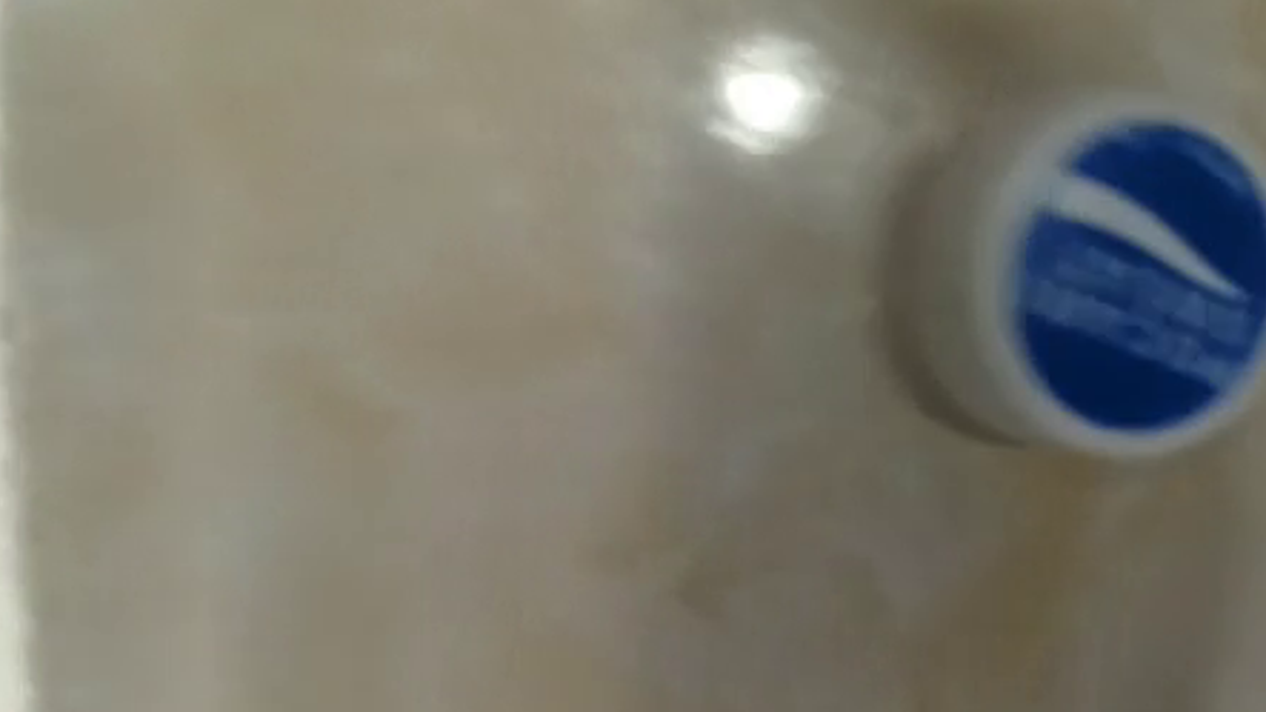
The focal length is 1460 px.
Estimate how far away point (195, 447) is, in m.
0.11
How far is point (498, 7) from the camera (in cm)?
10.9
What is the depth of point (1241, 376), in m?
0.11
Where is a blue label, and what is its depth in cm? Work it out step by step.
Pixel: (1153, 244)
Edges: (1148, 124), (1148, 430)
Span in pixels = 430 - 124 = 306 px
True span ≈ 2.4 cm
Distance = focal length · true span / span in pixels = 1460 · 2.4 / 306 = 11.5 cm
